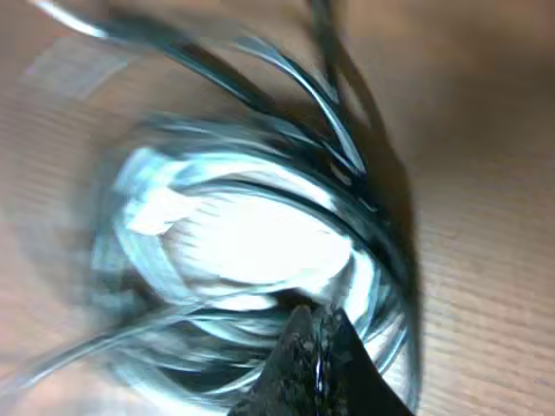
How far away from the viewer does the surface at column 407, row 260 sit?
6 inches
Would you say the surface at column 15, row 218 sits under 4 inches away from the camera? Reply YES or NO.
NO
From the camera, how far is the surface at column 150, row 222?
7 inches
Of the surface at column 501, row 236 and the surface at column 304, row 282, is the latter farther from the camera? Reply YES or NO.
YES
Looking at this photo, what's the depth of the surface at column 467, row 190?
5 inches
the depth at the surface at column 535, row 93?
5 inches
